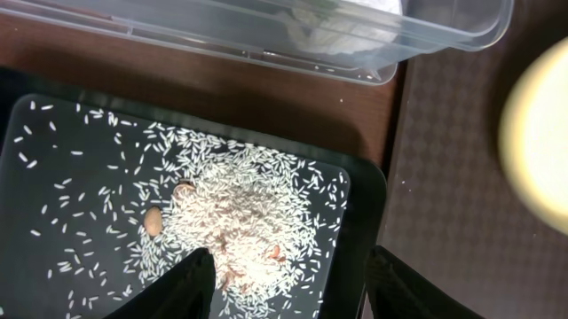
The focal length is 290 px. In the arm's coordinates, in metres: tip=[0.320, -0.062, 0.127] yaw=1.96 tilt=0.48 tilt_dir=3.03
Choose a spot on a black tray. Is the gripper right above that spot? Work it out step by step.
Black tray: at (19, 84)
Going straight down, the gripper lands at: (244, 198)
Gap right in the image ≈ -0.139 m
Gap up in the image ≈ 0.077 m
Image right, in the arm's axes = (cos(yaw), sin(yaw)) = (cos(1.96), sin(1.96)) = (-0.379, 0.925)
Image up, in the arm's axes = (-sin(yaw), cos(yaw)) = (-0.925, -0.379)
Move = gap right × image right + gap up × image up = -0.139 × (-0.379, 0.925) + 0.077 × (-0.925, -0.379) = (-0.019, -0.158) m
New position = tip + move = (0.320, -0.062) + (-0.019, -0.158) = (0.301, -0.220) m
Distance to move = √((-0.019)² + (-0.158)²) = 0.159 m
Lined up (within 0.02 m)? 0.159 ≥ 0.02, so no
